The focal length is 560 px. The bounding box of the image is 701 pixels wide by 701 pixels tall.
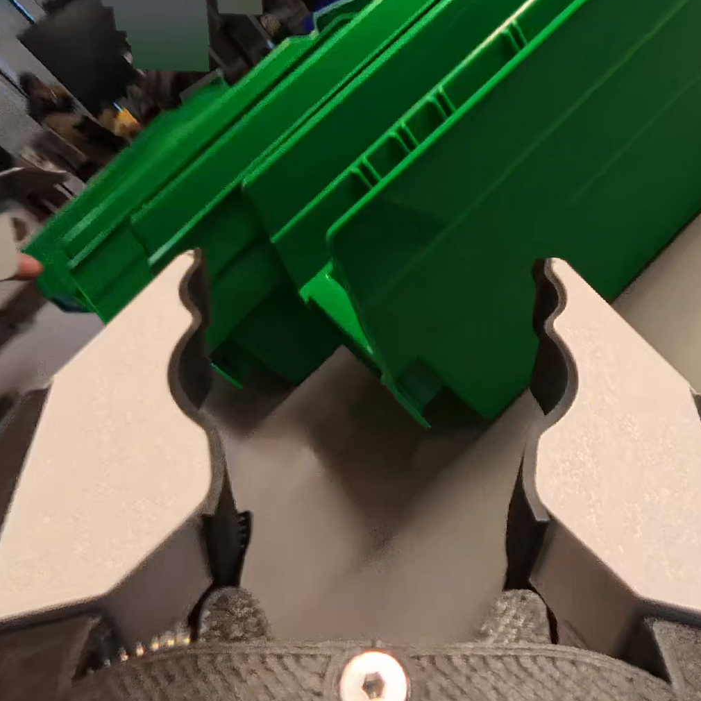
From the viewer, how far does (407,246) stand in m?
0.15

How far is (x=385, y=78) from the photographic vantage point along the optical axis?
0.23m

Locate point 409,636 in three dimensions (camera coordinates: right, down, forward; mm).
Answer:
(18, 84, 174)

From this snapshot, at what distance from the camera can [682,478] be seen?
76 millimetres

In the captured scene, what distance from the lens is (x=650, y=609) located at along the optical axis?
2.47 inches

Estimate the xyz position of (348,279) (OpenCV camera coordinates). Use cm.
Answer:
(0.0, -2.0, 14.8)

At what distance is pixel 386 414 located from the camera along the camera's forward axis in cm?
24.2

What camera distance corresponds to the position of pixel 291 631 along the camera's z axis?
0.20 metres

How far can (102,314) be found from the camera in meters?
0.33

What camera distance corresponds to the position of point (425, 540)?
0.628ft

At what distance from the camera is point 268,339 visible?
276mm
